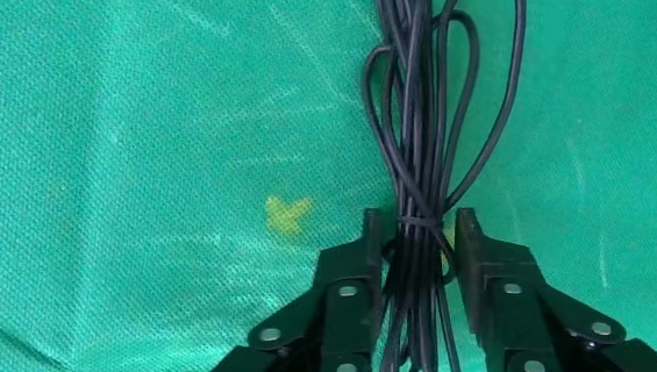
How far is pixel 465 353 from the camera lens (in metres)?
0.180

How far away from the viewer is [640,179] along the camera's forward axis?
0.186 m

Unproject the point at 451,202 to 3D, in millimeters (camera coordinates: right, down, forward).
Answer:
(41, 6, 167)

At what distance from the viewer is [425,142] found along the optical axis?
138 millimetres

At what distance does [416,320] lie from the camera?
5.56 inches

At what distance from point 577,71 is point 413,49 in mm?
77

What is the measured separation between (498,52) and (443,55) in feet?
0.103

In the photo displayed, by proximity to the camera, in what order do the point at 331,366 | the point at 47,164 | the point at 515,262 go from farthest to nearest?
the point at 47,164 → the point at 515,262 → the point at 331,366

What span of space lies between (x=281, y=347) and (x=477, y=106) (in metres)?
0.112

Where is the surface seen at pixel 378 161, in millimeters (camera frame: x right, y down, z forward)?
(17, -8, 165)

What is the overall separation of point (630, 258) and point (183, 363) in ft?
0.563

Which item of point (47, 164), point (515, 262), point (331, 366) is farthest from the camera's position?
point (47, 164)

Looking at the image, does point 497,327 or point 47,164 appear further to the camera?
point 47,164

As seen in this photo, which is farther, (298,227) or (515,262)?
(298,227)

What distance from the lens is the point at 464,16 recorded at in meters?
0.164

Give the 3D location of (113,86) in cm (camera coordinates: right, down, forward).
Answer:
(-5.8, -2.7, 14.9)

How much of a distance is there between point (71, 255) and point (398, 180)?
95 mm

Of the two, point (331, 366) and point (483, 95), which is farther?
point (483, 95)

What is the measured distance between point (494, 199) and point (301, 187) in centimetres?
6.9

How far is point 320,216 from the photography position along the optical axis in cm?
16.3

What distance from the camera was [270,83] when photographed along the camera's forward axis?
15.6cm

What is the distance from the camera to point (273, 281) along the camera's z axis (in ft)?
0.535

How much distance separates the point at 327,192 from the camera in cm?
16.3
